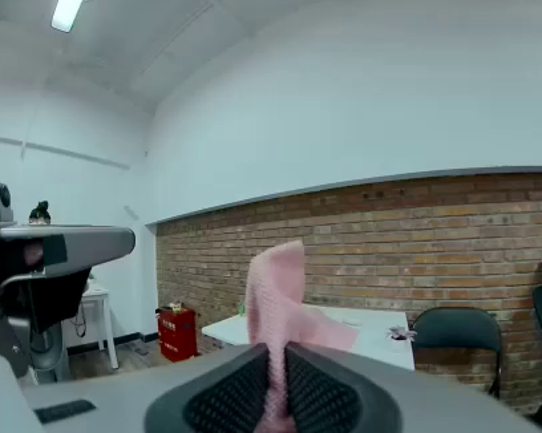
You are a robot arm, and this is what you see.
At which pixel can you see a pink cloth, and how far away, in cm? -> (280, 286), 12 centimeters
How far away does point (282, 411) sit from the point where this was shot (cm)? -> I'd say 8 centimeters.
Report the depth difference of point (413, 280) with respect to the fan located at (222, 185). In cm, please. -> I don't see the fan anywhere in the frame.
